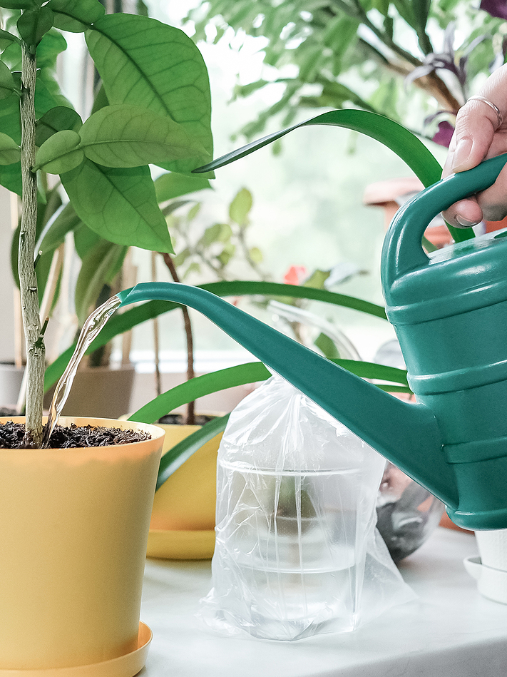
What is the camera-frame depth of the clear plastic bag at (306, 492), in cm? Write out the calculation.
Opposite edges: (276, 374), (276, 639)
True size parallel to the image plane ≈ 17.6 cm
Apparent size = 639 - 374 = 265 px
Focal length ≈ 850 px
Distance = focal length · true size / apparent size = 850 · 17.6 / 265 = 56.5 cm
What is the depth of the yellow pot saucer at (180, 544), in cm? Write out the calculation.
Opposite edges: (147, 544), (215, 544)
True size parallel to the image plane ≈ 5.5 cm
Apparent size = 215 - 147 = 68 px
Distance = focal length · true size / apparent size = 850 · 5.5 / 68 = 68.8 cm
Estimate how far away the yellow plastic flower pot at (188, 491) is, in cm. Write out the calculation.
Opposite edges: (188, 425), (178, 559)
True size parallel to the image plane ≈ 10.8 cm
Apparent size = √((188 - 178)² + (559 - 425)²) = 134 px
Distance = focal length · true size / apparent size = 850 · 10.8 / 134 = 68.5 cm
